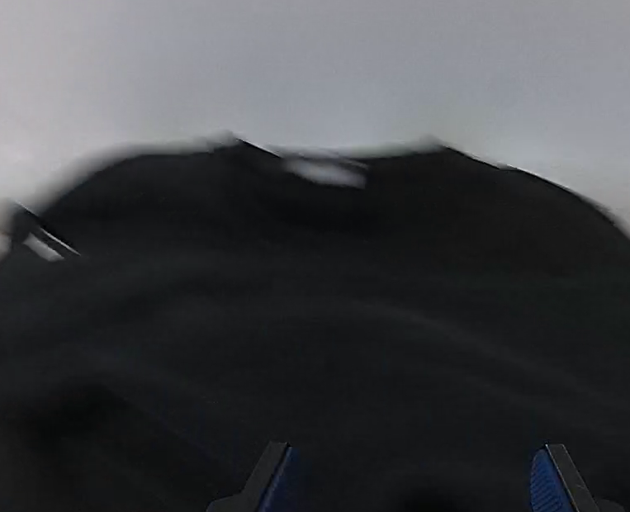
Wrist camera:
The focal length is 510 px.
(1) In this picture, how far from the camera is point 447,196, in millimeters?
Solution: The camera sees point 447,196 at a depth of 311 millimeters.
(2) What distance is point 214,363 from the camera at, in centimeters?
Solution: Measured from the camera, point 214,363 is 24.5 centimeters away.
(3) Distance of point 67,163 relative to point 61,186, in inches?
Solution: Going straight from point 61,186 to point 67,163 covers 2.6 inches.
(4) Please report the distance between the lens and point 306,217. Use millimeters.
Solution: The camera sees point 306,217 at a depth of 332 millimeters.
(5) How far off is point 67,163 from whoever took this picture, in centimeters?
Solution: In this image, the depth of point 67,163 is roughly 43.2 centimeters.
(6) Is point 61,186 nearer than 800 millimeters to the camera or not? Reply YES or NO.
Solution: YES
